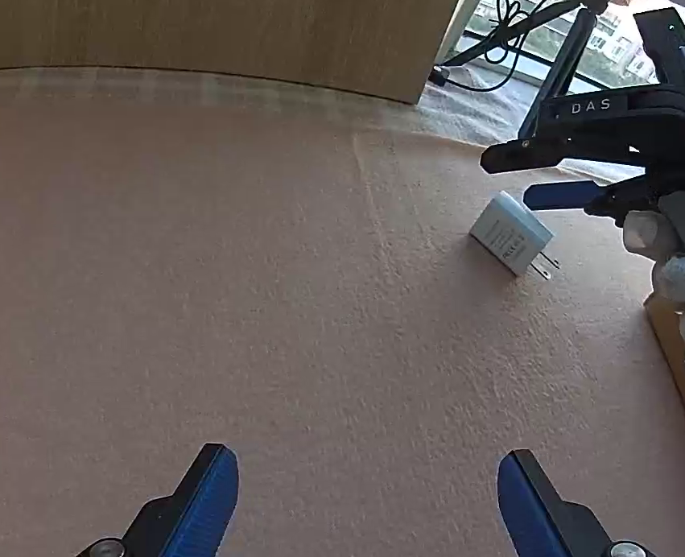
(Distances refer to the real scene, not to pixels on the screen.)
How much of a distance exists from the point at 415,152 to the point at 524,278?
127 mm

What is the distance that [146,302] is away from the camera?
22.7 cm

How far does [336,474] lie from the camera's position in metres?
0.203

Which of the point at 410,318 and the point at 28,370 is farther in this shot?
the point at 410,318

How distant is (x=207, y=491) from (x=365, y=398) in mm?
143

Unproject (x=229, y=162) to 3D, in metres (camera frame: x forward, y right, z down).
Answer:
(0.302, -0.071, -0.074)

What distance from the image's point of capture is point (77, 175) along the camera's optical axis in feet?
0.856

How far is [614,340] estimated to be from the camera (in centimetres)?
31.5

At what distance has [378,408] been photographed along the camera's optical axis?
0.752 ft

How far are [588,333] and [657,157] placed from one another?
0.494 ft

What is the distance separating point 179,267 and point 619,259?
1.142ft

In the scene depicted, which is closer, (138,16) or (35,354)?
(35,354)

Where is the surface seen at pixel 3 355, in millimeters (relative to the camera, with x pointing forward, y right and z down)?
(186, -155, 31)

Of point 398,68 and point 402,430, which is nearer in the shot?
point 402,430

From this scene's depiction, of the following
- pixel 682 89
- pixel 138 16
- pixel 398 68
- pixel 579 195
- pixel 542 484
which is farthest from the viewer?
pixel 398 68

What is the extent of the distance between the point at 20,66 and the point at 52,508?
330 mm

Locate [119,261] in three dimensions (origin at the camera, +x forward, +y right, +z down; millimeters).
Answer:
(235, -114, -10)

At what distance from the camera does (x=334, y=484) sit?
0.200 metres

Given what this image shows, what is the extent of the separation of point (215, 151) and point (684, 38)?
0.284 m

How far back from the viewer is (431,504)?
206 millimetres

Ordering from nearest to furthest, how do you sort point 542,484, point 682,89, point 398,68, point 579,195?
point 542,484 < point 682,89 < point 579,195 < point 398,68

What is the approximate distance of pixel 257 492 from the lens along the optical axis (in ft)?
0.619

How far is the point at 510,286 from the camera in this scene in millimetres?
311
